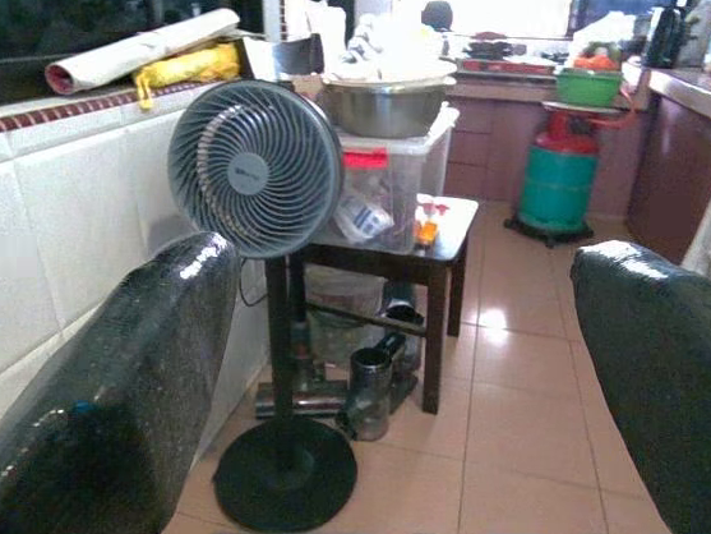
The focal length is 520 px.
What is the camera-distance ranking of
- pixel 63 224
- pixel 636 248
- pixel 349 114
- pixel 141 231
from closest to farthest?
pixel 636 248 → pixel 63 224 → pixel 141 231 → pixel 349 114

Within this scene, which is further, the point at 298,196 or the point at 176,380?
the point at 298,196

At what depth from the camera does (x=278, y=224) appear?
0.734m

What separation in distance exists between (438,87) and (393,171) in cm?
18.5

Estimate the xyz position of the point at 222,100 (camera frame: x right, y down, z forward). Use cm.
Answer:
(-18.3, -23.0, 71.2)

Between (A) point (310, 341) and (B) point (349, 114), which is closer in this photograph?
(B) point (349, 114)

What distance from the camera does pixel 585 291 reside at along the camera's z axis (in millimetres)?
98

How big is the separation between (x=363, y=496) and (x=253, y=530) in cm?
22.1

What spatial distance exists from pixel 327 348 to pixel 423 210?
420 millimetres

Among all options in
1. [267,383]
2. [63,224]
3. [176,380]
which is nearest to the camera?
[176,380]

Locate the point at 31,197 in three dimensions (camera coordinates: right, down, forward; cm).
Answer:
(-38.4, -8.3, 61.9)

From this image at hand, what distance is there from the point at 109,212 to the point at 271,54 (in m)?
0.538

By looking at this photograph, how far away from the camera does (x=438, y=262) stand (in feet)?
3.418

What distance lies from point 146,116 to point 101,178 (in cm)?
13.2

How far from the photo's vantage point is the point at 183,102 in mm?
883

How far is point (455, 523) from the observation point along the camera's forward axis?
994 millimetres

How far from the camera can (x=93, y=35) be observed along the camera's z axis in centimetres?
78.0

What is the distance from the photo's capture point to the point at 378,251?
41.91 inches

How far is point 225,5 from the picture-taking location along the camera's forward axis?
3.807 feet

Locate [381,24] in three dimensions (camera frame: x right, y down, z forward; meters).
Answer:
(0.054, -0.511, 1.079)

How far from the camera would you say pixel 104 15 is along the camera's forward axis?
796 millimetres

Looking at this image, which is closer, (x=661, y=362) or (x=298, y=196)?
(x=661, y=362)

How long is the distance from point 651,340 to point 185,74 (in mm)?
935
